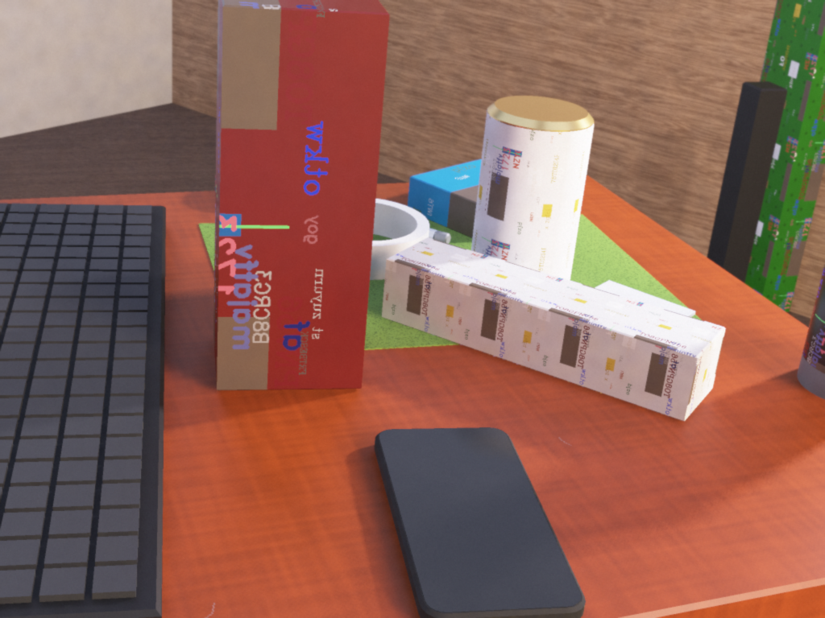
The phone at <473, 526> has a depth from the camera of 51 cm.
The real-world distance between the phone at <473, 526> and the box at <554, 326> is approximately 17 cm.
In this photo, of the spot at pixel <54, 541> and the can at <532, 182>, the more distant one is the can at <532, 182>.
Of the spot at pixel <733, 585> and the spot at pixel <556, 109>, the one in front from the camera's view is the spot at pixel <733, 585>.
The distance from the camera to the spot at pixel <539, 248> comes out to 73 cm.
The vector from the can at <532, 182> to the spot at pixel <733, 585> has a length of 29 cm.
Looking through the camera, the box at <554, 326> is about 65 cm away.
